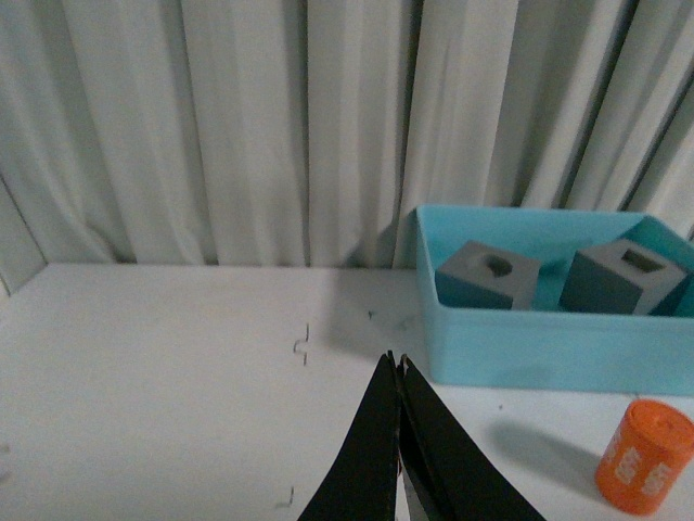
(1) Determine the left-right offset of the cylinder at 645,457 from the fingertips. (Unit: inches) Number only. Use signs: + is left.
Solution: -8.1
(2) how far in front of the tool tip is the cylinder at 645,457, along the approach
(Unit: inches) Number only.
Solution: 4.7
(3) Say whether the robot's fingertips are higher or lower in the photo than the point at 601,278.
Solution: lower
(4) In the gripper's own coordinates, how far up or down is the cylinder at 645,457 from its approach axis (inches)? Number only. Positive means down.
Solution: 7.9
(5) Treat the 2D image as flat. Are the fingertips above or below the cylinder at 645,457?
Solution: above
